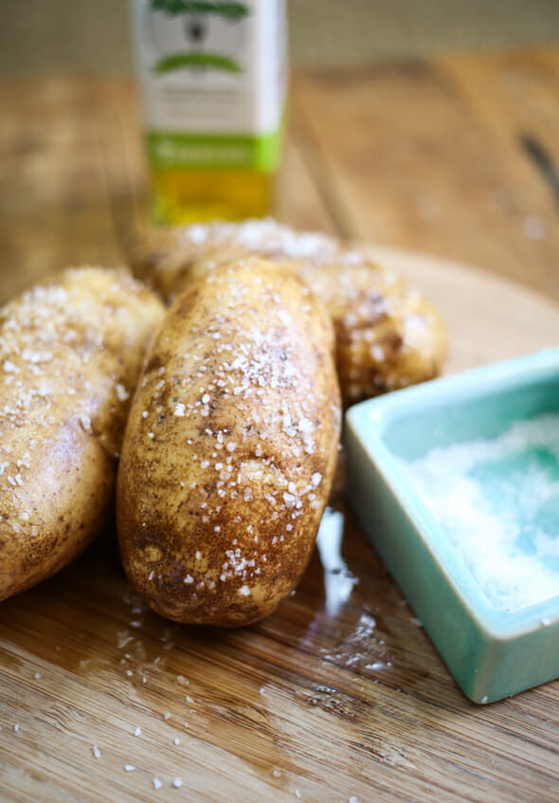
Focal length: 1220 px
Looking at the picture, what's the actual width of the brown potato at pixel (230, 448)? Report lengths in inches.
Around 2.6 inches across.
Could you figure out which of the green label stripe at pixel (213, 151) and the brown potato at pixel (230, 448) is farther away?
The green label stripe, I'd say.
Please tell me how long the green label stripe at pixel (213, 151) is. Report lengths in inches.
Probably 2.4 inches.
